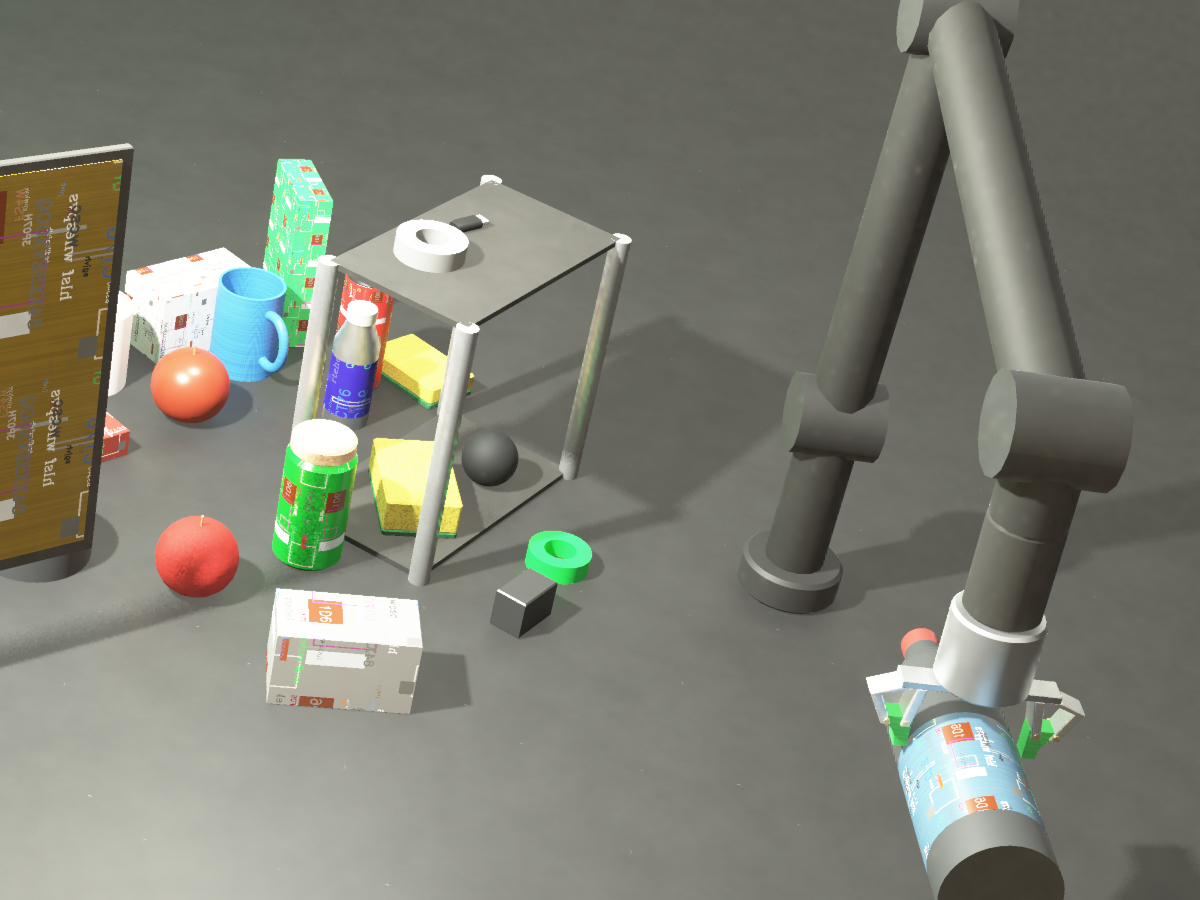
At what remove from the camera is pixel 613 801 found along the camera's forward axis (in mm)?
1999

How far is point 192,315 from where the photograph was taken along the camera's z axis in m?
2.445

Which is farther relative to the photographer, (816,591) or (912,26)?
(816,591)

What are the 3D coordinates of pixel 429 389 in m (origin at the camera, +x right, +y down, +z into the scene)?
(-0.178, -0.063, 2.467)

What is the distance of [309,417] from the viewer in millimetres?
2204

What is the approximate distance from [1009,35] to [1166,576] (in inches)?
29.24

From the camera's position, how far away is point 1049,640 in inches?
92.18

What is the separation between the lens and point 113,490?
2.240m

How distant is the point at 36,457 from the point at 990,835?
0.809 metres

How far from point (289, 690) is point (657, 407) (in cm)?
69.9

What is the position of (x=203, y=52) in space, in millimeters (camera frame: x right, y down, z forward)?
(-525, -526, 3133)

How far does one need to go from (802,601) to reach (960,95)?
59.2 cm

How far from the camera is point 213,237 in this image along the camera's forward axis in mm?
2704

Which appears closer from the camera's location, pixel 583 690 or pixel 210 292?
pixel 583 690

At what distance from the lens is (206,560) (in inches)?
82.04

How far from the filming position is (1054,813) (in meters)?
2.106
